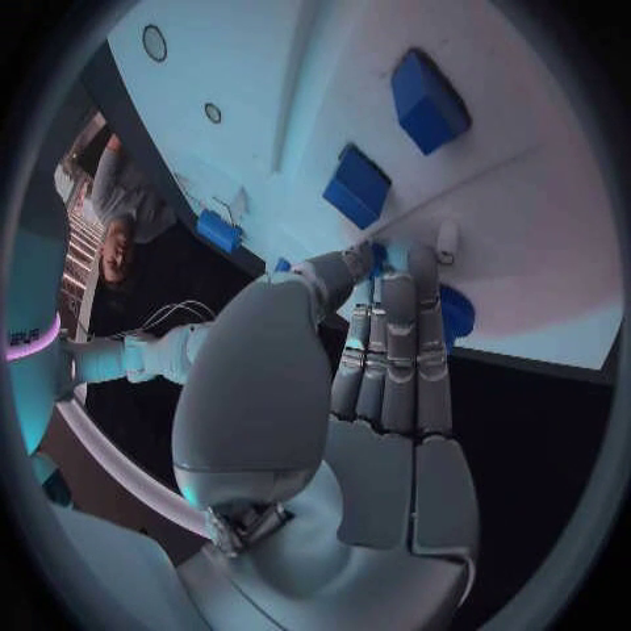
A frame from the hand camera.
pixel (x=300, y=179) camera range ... 9.0 centimeters
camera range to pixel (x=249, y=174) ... 10.4 centimeters
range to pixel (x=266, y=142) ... 7.2 centimeters
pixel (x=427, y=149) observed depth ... 3.0 centimeters
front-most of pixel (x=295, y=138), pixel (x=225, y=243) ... pixel (x=295, y=138)
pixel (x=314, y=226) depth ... 12.6 centimeters
